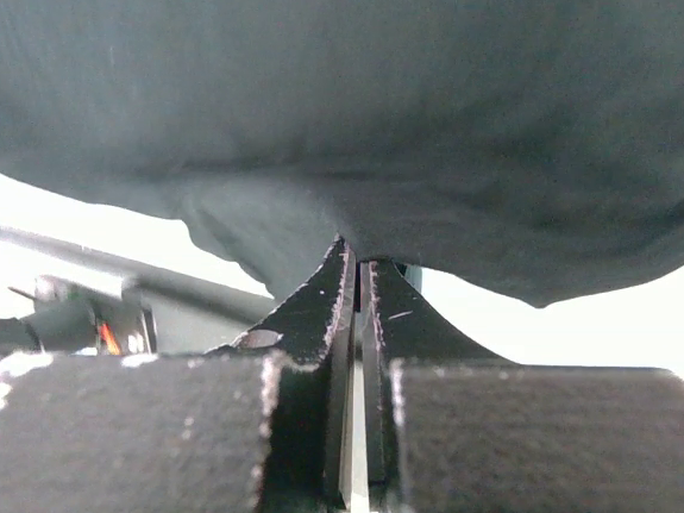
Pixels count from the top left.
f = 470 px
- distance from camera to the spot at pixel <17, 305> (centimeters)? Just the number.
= 51.6
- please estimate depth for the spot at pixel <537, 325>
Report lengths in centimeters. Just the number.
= 22.7
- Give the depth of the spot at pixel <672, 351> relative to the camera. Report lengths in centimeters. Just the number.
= 19.8
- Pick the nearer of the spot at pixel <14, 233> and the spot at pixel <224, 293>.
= spot at pixel <224, 293>
